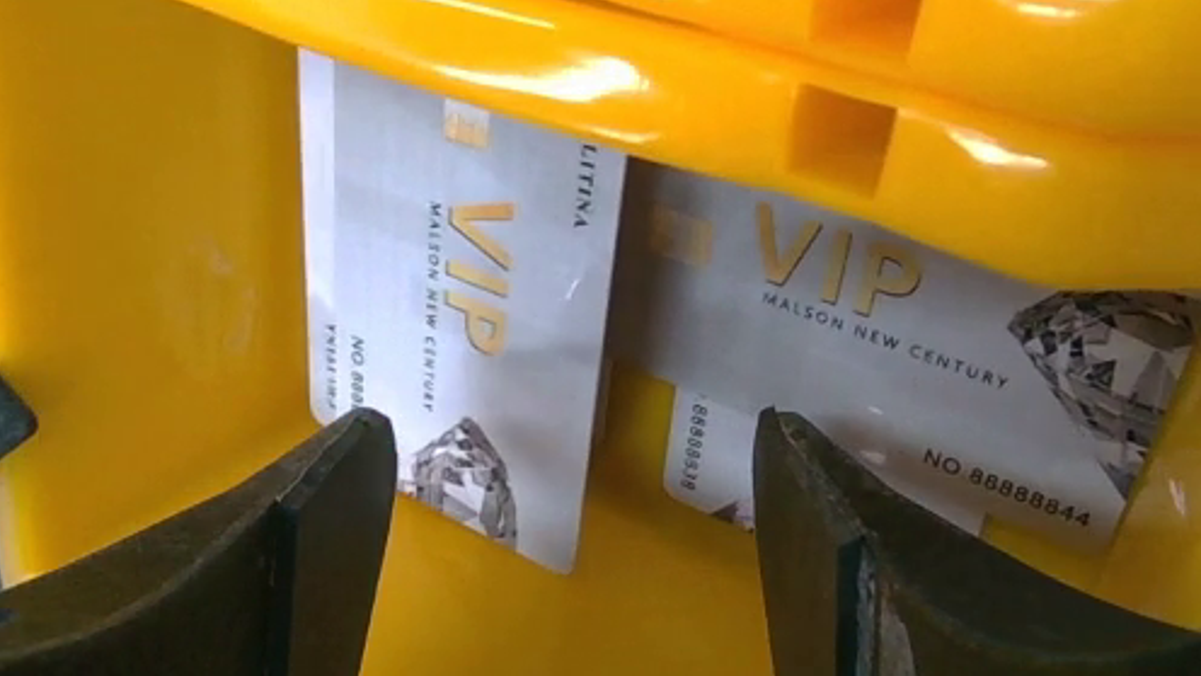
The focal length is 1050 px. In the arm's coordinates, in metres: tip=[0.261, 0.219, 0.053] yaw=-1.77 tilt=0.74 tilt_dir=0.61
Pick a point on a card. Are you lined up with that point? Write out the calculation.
Card: at (466, 207)
Going straight down, the gripper lands at: (685, 349)
Gap right in the image ≈ -0.025 m
Gap up in the image ≈ 0.027 m
Image right, in the arm's axes = (cos(yaw), sin(yaw)) = (cos(-1.77), sin(-1.77)) = (-0.198, -0.980)
Image up, in the arm's axes = (-sin(yaw), cos(yaw)) = (0.980, -0.198)
Move = gap right × image right + gap up × image up = -0.025 × (-0.198, -0.980) + 0.027 × (0.980, -0.198) = (0.031, 0.019) m
New position = tip + move = (0.261, 0.219) + (0.031, 0.019) = (0.292, 0.238) m
Length of the move = √(0.031² + 0.019²) = 0.036 m
Lined up (within 0.02 m)? 0.036 ≥ 0.02, so no
